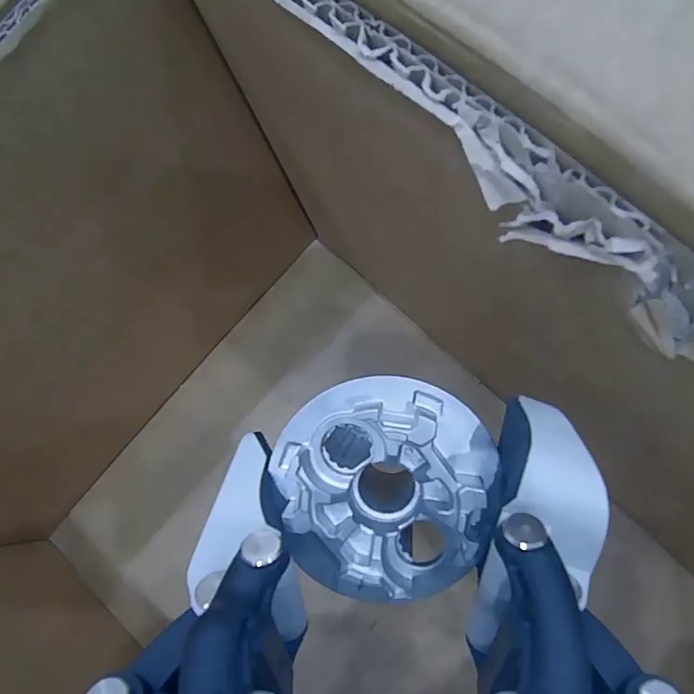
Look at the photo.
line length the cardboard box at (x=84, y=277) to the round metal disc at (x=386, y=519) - 0.136 m
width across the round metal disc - 0.053 m
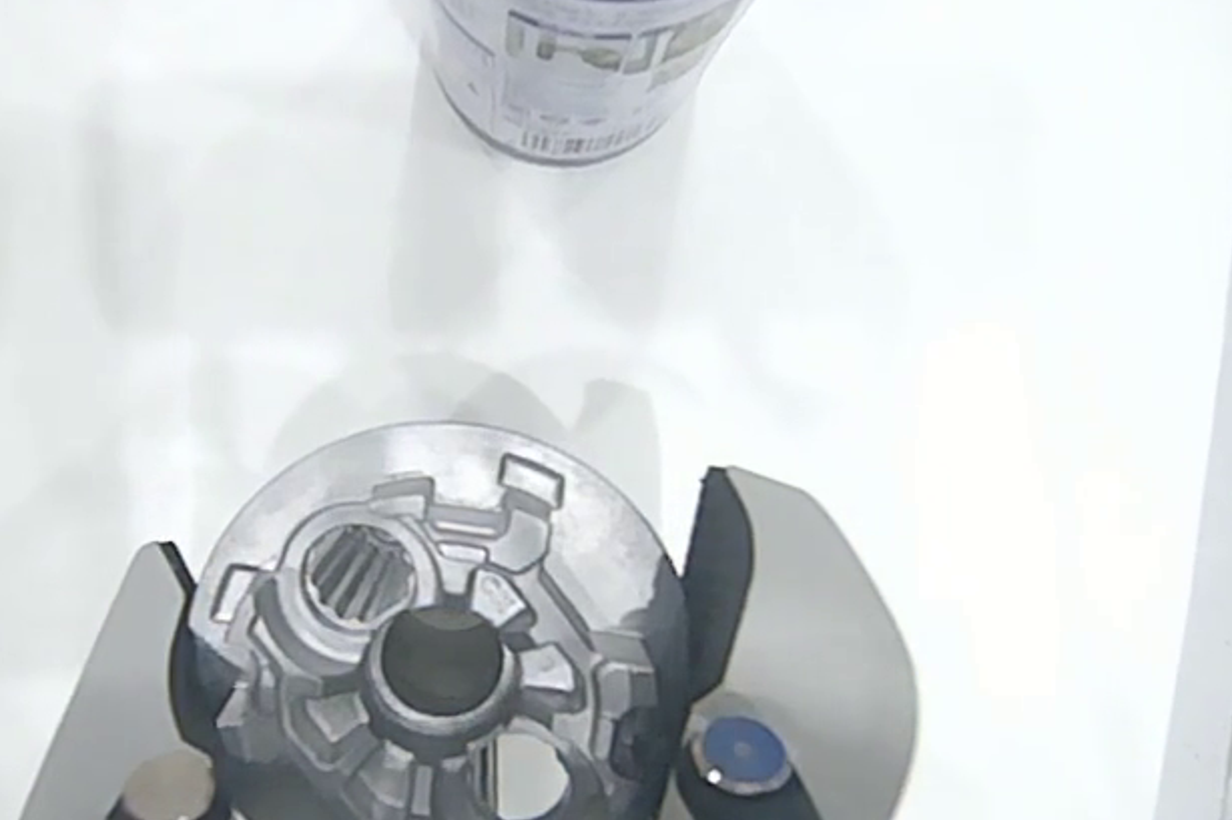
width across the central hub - 0.012 m
